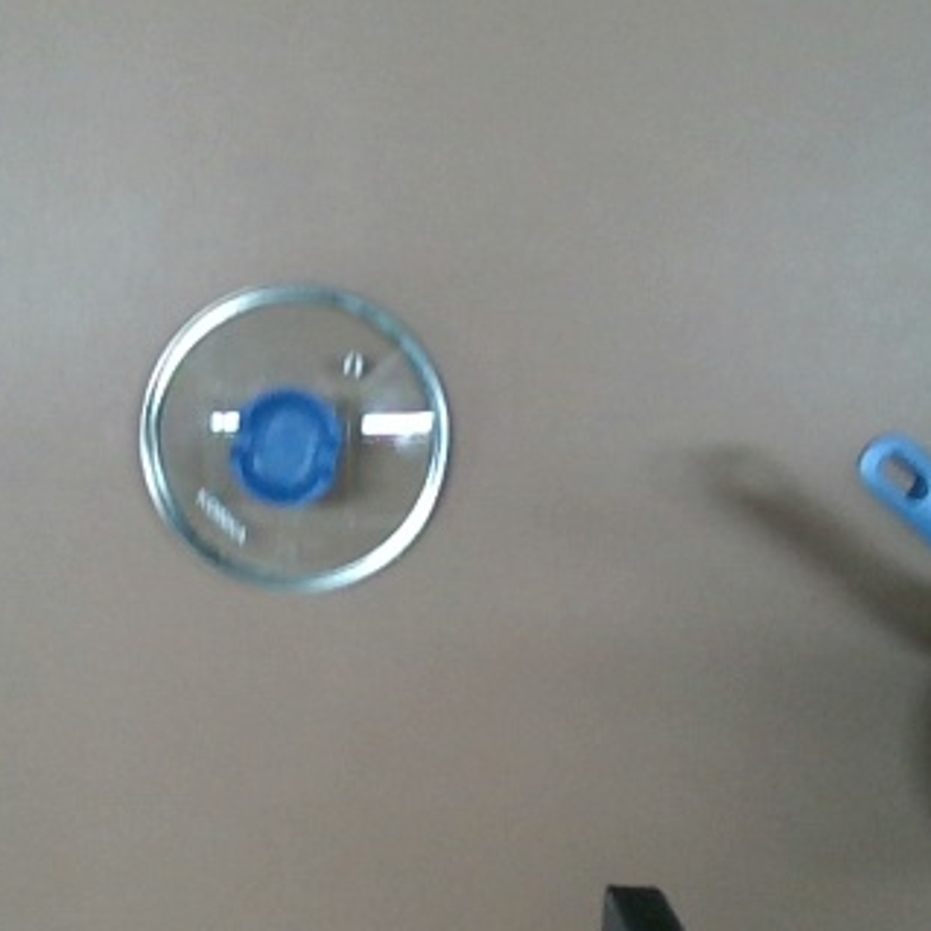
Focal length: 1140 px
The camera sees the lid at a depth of 58.7 centimetres.
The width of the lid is 17.4 centimetres.
